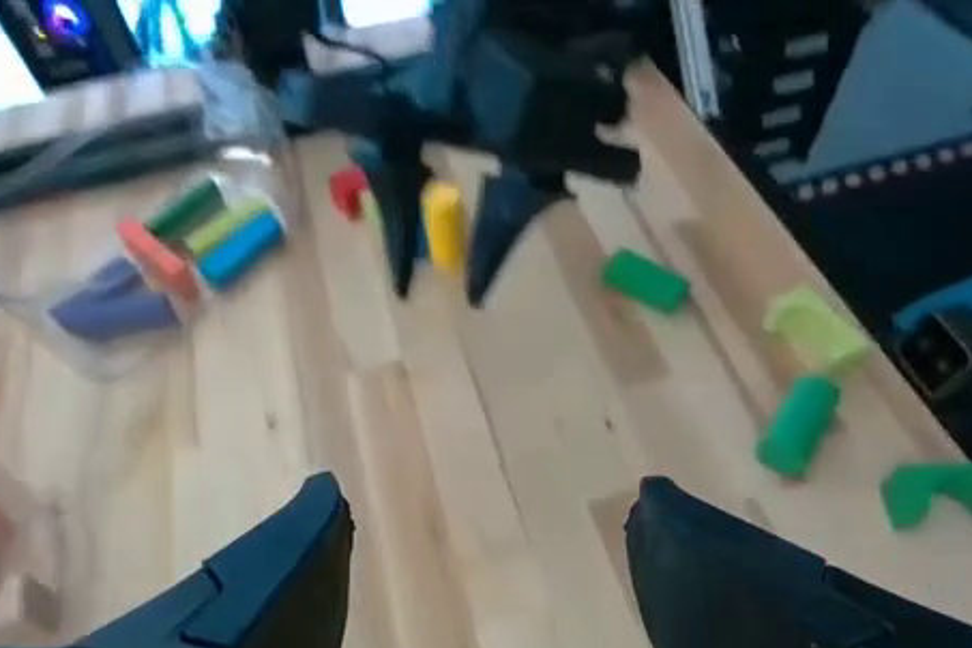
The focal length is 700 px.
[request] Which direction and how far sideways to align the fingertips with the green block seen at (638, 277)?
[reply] 147 millimetres to the right
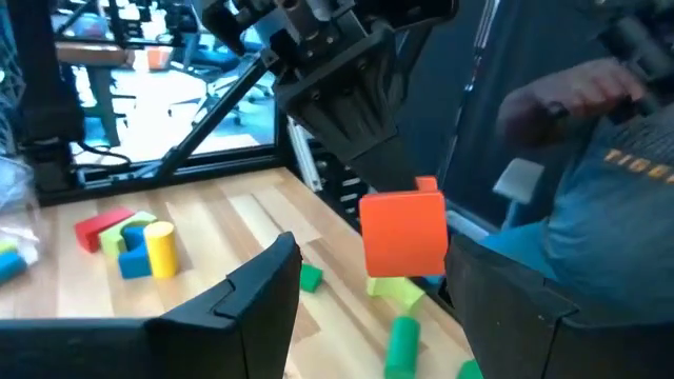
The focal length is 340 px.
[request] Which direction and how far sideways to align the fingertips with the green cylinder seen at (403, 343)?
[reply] 50 millimetres to the right
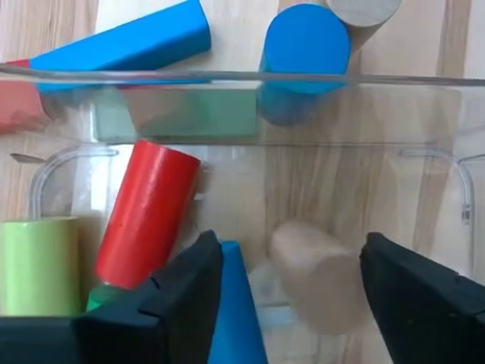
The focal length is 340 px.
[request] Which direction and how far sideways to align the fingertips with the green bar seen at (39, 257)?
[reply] 96 millimetres to the left
